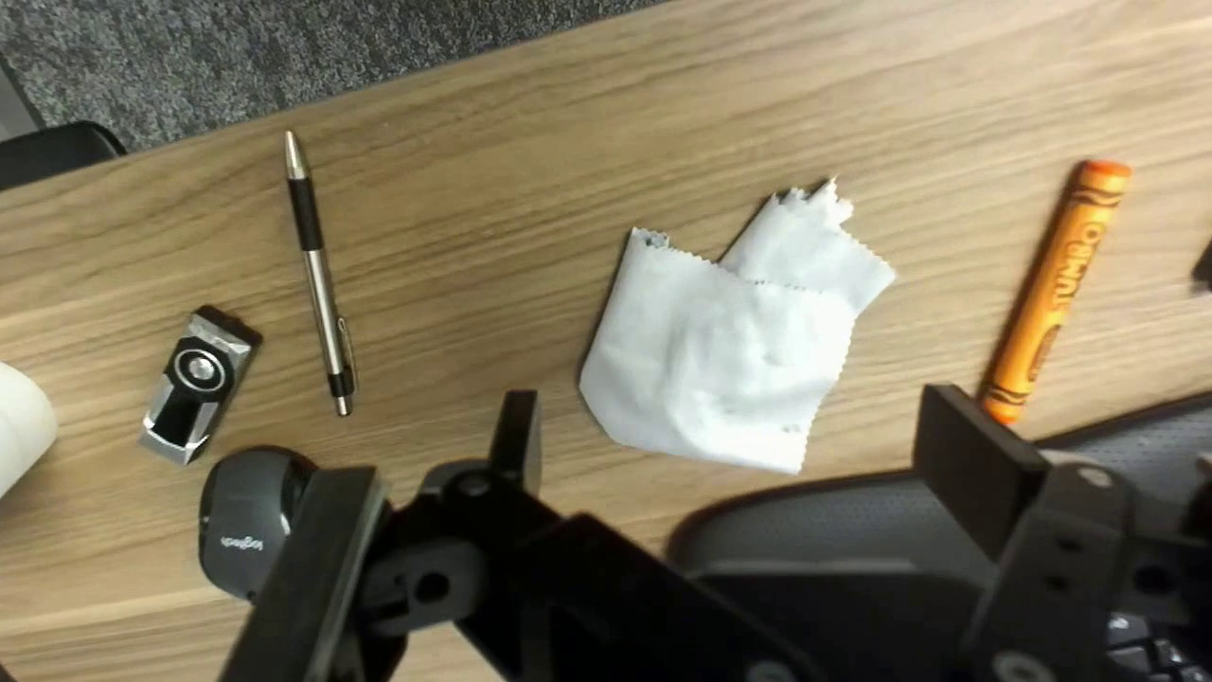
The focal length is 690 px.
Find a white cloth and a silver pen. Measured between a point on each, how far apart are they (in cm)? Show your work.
White cloth: at (721, 342), depth: about 29.9 cm
Silver pen: at (329, 323), depth: about 30.6 cm
Difference across the image: about 17.2 cm
Depth difference = 30.6 - 29.9 = 0.7 cm
Straight-line distance = sqrt(difference across the image^2 + depth difference^2) = sqrt(17.2^2 + 0.7^2) = 17.2 cm
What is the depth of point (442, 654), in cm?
40.9
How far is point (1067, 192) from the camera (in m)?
0.271
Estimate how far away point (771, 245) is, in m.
0.282
